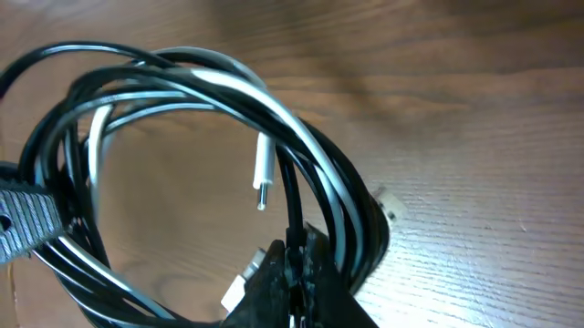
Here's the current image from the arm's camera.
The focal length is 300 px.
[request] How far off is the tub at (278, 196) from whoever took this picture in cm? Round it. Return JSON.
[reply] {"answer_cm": null}
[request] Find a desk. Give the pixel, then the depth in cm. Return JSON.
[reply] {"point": [474, 55], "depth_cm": 20}
